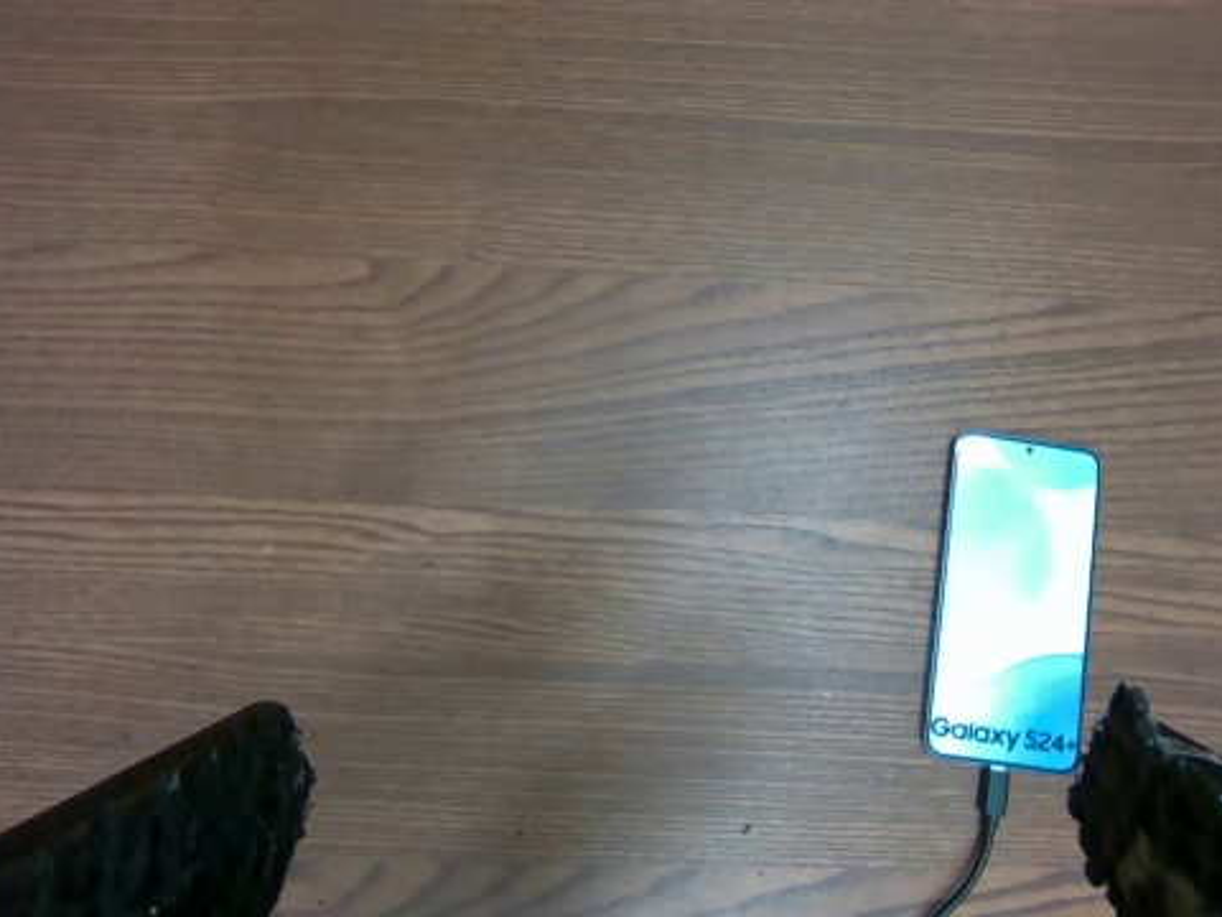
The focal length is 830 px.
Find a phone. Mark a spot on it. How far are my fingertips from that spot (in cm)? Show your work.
Where the fingertips would meet: pixel (699, 752), depth ~ 9.5 cm
Phone: pixel (1006, 678), depth ~ 39.5 cm
Ahead = object depth - fingertip depth = 39.5 - 9.5 = 30.0 cm
Right of the fingertips ~ 14.4 cm
Down from the fingertips ~ 7.1 cm
Distance = sqrt(ahead**2 + right**2 + down**2) = sqrt(30.0**2 + 14.4**2 + 7.1**2) = 34.0 cm
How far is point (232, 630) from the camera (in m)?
0.381
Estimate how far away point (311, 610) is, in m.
0.385
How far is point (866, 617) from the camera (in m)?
0.402
